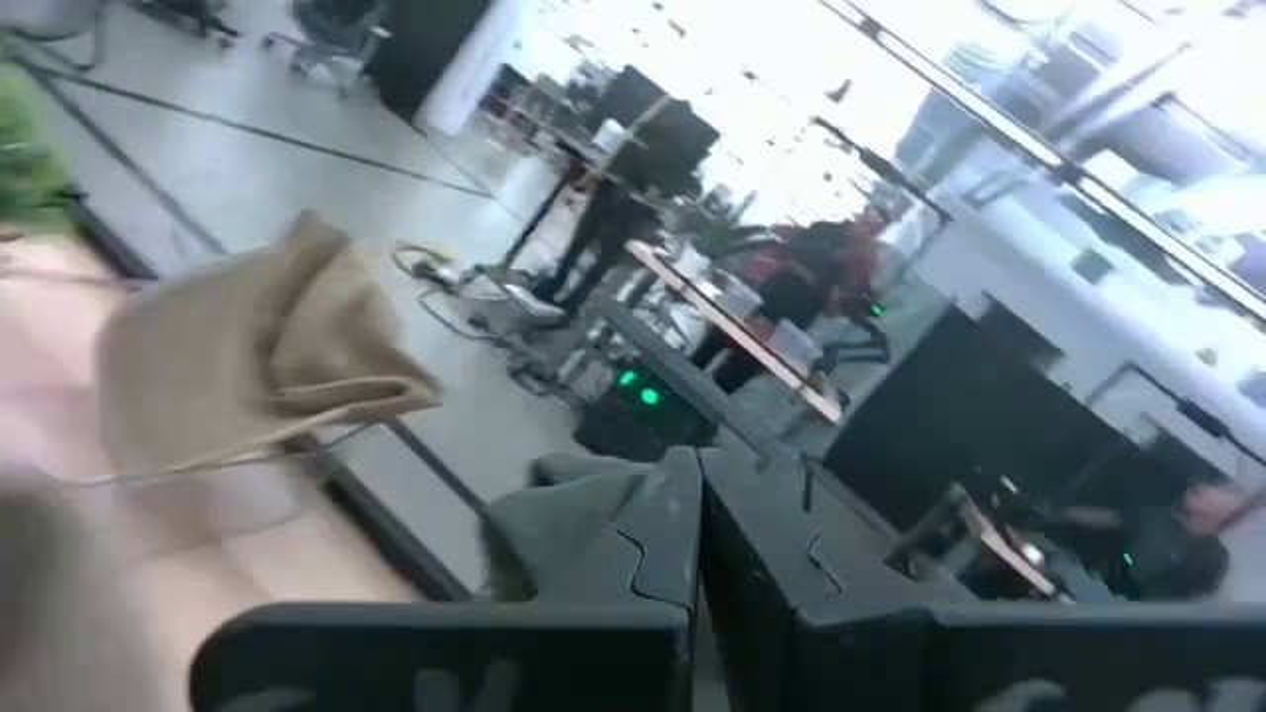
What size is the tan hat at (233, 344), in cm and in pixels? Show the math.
Physical size ≈ 18.9 cm
Edges: (100, 379), (389, 304)
Size in pixels = √((389 − 100)² + (379 − 304)²) = 299 px
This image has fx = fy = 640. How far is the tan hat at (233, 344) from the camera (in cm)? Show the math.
Distance from the camera = focal length × physical size ÷ size in pixels = 640 × 18.9 ÷ 299 = 40.5 cm
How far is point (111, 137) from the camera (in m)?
2.409
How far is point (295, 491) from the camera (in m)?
0.487
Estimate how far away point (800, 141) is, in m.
3.742
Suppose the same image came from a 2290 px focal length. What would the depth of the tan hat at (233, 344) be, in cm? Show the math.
Distance from the camera = focal length × physical size ÷ size in pixels = 2290 × 18.9 ÷ 299 = 144.8 cm
